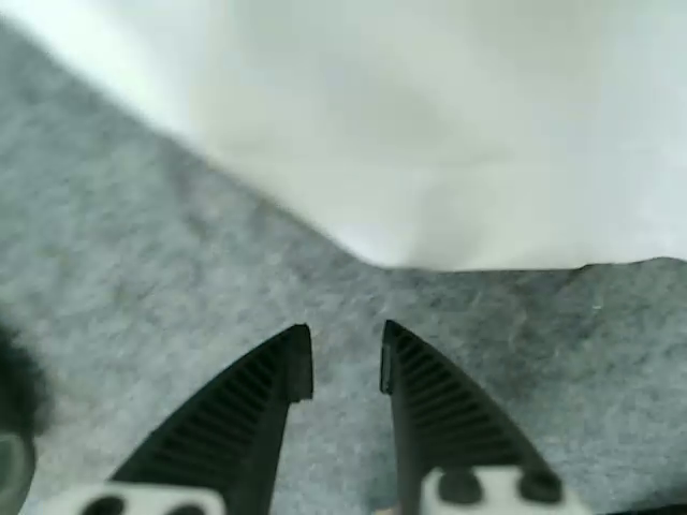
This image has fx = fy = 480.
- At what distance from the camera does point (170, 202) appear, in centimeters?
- 13.1 centimeters.
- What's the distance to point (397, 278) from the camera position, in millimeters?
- 151 millimeters.
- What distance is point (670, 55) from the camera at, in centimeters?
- 11.7 centimeters.
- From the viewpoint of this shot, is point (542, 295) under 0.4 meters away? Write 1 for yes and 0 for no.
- 1
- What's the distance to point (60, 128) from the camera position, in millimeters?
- 117 millimeters.
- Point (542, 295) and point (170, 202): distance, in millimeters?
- 119 millimeters.
